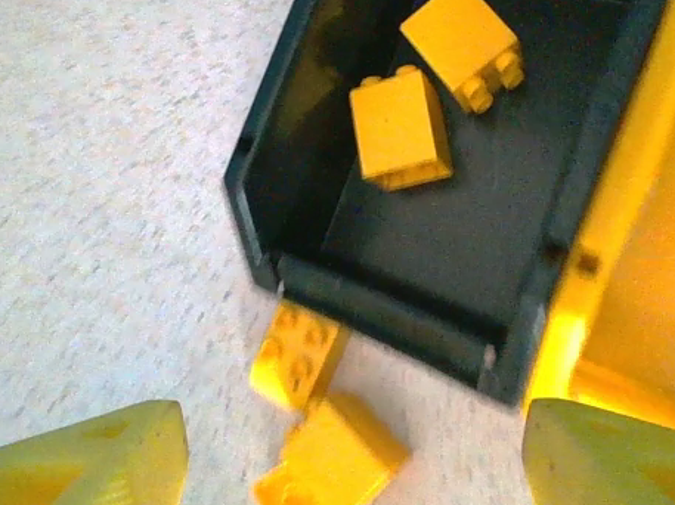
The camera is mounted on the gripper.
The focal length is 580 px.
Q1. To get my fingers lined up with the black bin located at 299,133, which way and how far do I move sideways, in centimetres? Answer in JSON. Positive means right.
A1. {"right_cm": -2.0}

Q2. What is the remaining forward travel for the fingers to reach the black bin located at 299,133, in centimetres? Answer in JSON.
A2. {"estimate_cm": 15.2}

